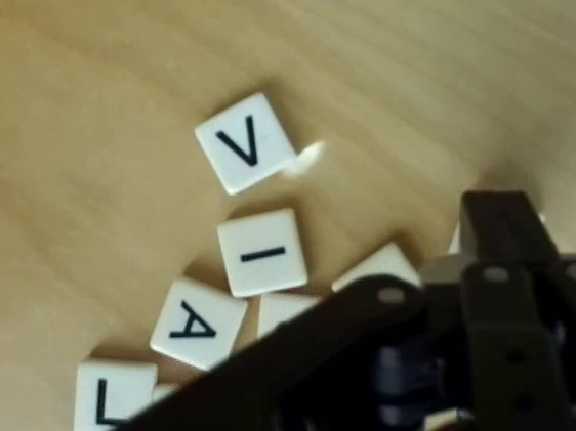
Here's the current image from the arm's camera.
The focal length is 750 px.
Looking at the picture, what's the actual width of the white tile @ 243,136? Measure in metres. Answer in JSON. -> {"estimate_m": 0.019}
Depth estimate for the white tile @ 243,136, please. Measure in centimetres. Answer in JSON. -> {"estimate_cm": 17.7}
